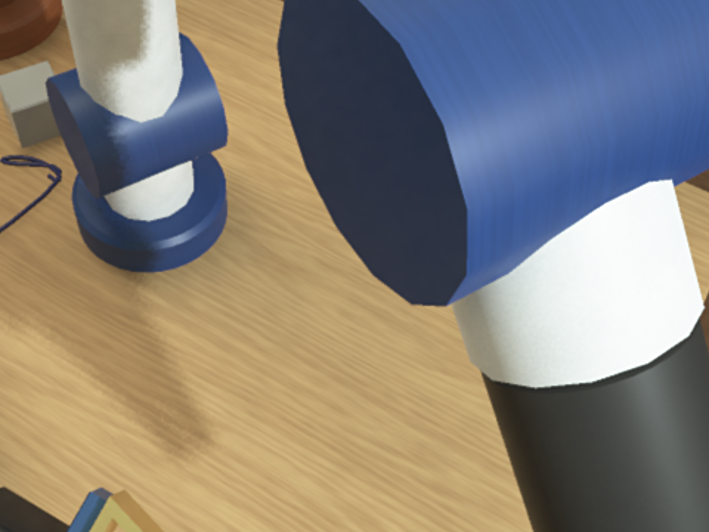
- Which would the camera see as farther away: the point at [618, 52] or the cube at pixel [28, 104]?
- My answer is the cube at pixel [28, 104].
- the depth at the point at [148, 56]?
- 0.572 meters, roughly.
- Please report the distance between the lens and the point at [452, 470].
- I'd say 0.637 meters.
